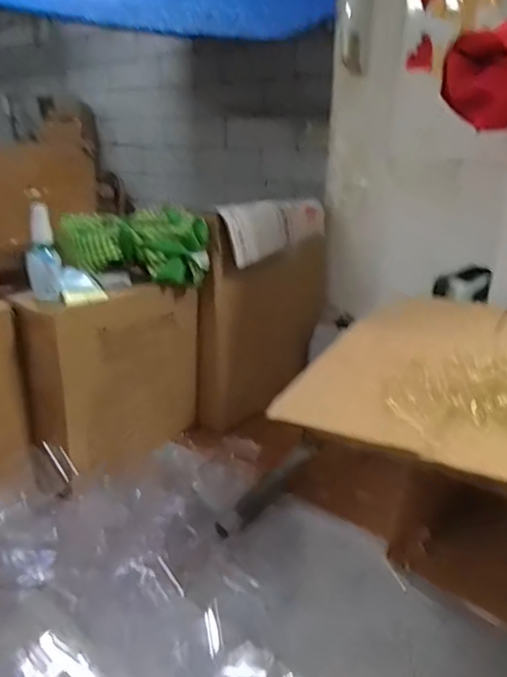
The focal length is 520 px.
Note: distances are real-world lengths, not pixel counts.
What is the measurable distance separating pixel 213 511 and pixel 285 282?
0.427 meters

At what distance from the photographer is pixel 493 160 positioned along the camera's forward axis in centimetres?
85.3

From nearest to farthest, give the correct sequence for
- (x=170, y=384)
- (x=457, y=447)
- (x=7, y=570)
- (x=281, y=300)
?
1. (x=457, y=447)
2. (x=7, y=570)
3. (x=170, y=384)
4. (x=281, y=300)

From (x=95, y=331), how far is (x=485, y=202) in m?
0.665

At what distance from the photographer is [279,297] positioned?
3.059 ft

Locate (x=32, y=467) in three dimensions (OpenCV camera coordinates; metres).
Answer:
(-0.305, 0.179, 0.726)

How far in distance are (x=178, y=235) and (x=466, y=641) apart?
623 mm

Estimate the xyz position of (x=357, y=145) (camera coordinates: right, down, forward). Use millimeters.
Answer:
(203, -375, 1023)

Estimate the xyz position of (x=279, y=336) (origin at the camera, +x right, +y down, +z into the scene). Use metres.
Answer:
(0.047, -0.004, 0.961)

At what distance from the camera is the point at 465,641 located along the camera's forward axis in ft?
1.753

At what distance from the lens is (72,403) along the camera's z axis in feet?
2.331

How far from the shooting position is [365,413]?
506mm

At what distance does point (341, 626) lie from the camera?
21.43 inches

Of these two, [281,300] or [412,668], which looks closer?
[412,668]

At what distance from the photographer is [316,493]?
76.6 centimetres

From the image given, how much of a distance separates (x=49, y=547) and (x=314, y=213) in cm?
72.6

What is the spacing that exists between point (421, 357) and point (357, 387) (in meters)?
0.099

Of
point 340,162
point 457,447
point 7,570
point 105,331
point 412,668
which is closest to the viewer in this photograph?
point 457,447

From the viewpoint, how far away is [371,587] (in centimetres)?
58.2

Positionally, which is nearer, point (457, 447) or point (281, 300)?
point (457, 447)

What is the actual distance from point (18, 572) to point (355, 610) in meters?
0.389

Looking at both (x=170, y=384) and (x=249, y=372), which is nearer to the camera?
(x=170, y=384)

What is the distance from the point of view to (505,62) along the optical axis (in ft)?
2.096
